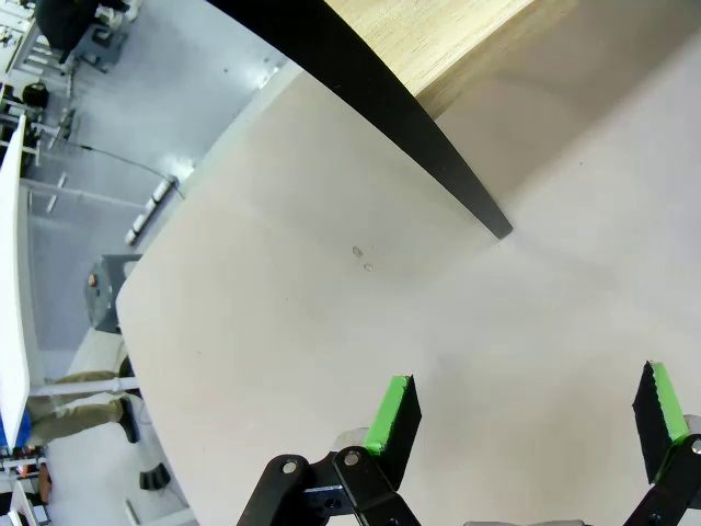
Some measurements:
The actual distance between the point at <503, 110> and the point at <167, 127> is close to 154 cm.
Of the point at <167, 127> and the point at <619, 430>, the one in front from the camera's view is the point at <619, 430>.
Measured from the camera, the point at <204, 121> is 133 cm away.
